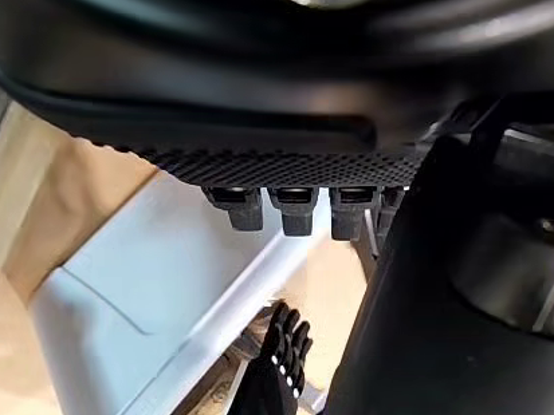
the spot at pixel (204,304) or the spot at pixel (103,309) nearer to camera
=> It looks like the spot at pixel (204,304) is nearer.
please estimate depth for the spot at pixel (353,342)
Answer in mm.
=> About 68 mm from the camera.
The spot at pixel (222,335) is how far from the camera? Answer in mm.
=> I'd say 332 mm.
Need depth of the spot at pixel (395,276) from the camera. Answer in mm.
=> Somewhere near 58 mm.
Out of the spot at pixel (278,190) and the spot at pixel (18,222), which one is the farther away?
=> Looks like the spot at pixel (18,222).
